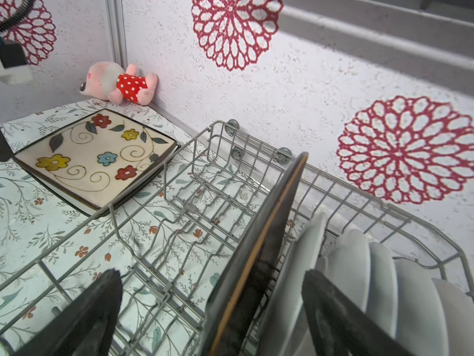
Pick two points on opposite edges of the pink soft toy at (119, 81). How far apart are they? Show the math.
Actual size ≈ 9.8 cm
Opposite edges: (114, 102), (123, 69)
Size in pixels = √((123 - 114)² + (102 - 69)²) = 34 px
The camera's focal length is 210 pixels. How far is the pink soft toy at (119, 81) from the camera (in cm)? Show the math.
Distance = focal length × actual size / size in pixels = 210 × 9.8 / 34 = 60.5 cm
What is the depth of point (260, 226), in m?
0.145
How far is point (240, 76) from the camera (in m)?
0.457
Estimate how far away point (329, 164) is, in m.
0.412
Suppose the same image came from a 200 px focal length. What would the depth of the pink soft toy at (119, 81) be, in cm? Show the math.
Distance = focal length × actual size / size in pixels = 200 × 9.8 / 34 = 57.6 cm
